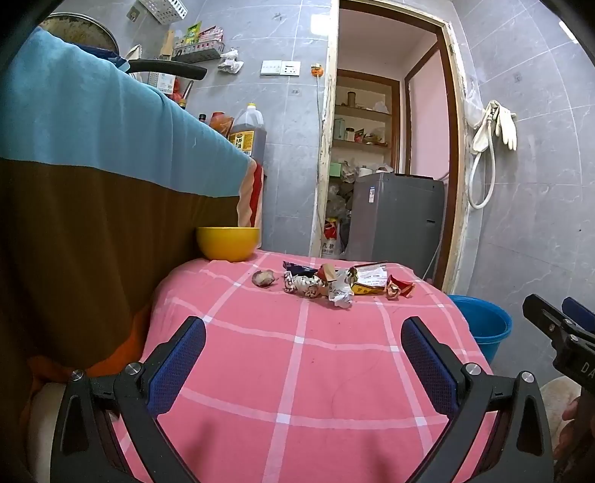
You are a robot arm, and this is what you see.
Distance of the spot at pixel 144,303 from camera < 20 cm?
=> No
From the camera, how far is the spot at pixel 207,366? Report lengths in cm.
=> Depth: 16.9 cm.
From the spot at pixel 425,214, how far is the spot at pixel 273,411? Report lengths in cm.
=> Looks like 144.6 cm.
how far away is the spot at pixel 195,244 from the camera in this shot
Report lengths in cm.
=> That's 44.4 cm.
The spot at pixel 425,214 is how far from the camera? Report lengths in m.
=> Its depth is about 1.291 m.
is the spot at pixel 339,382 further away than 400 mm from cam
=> No
